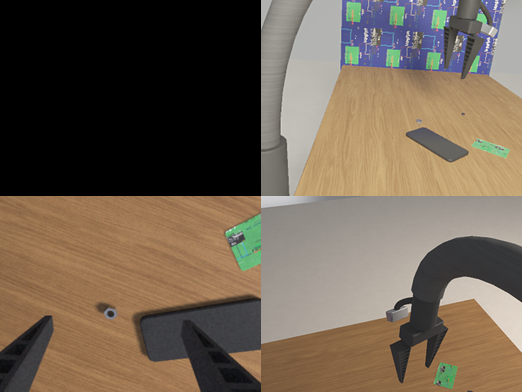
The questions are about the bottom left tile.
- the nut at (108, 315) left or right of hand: left
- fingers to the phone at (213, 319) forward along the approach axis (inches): 5.3
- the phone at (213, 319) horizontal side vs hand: right
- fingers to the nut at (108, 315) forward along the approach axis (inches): 5.9
